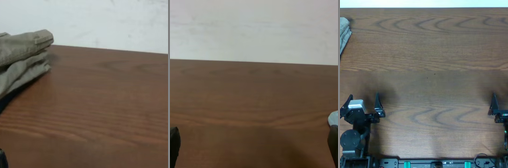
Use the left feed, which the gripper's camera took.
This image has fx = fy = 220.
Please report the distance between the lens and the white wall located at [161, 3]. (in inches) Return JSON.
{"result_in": 20.4}
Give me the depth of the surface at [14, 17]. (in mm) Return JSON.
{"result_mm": 605}
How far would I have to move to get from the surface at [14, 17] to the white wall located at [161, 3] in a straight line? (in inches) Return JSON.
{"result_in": 15.3}
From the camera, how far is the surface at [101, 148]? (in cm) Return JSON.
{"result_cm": 30.7}
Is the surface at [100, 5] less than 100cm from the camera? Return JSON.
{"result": true}
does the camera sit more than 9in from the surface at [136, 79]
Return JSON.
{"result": true}
